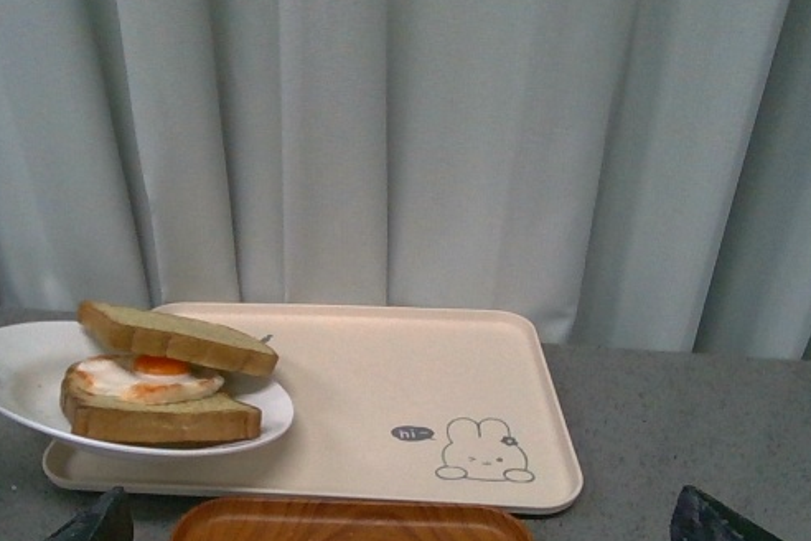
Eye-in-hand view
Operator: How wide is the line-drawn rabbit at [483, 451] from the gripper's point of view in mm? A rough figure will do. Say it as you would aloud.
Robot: Fifty-eight millimetres
